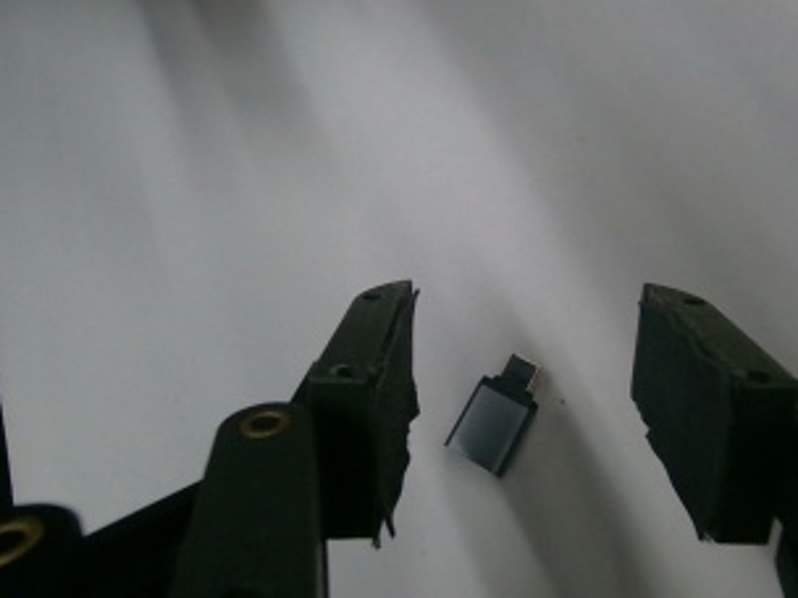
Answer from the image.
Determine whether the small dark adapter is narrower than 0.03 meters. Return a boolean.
true

